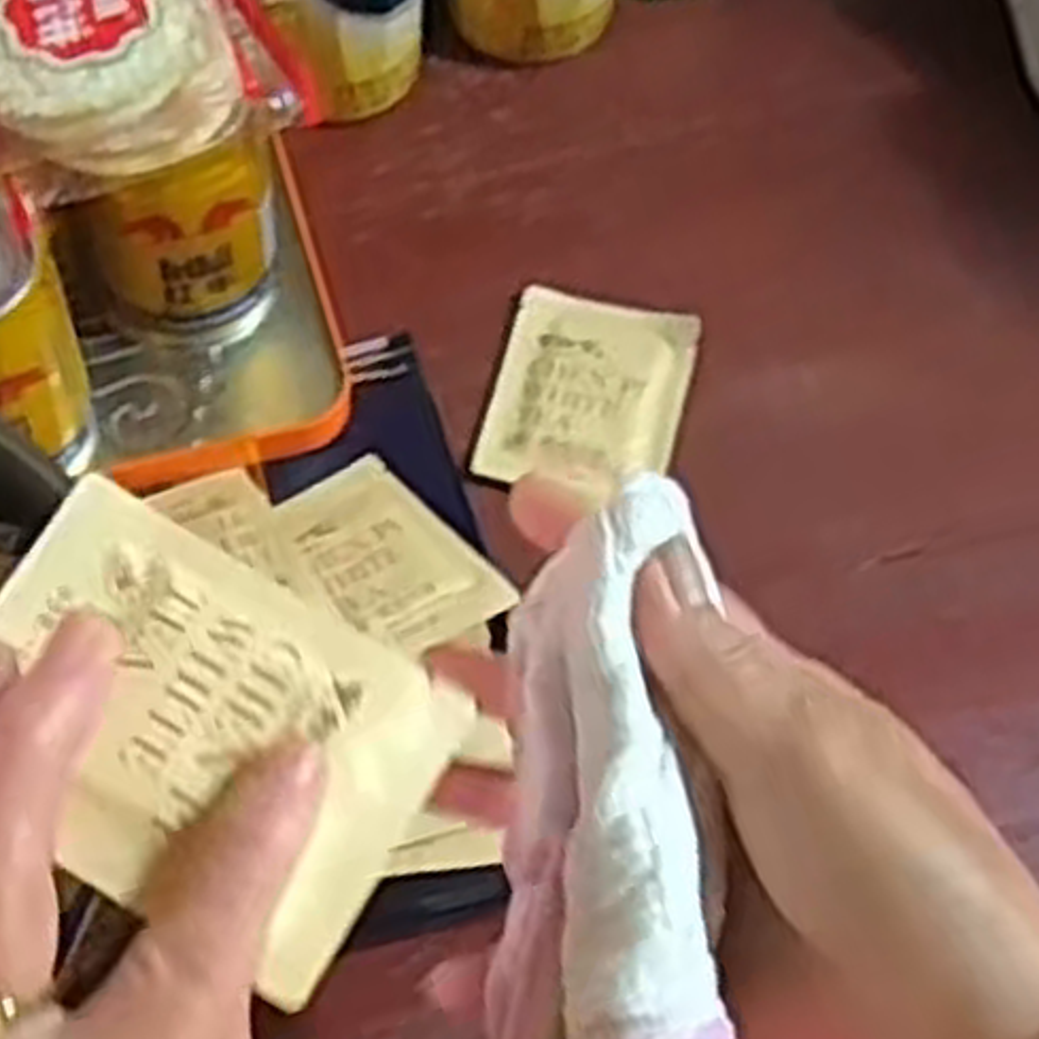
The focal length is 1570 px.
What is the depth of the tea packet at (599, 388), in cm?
53.4
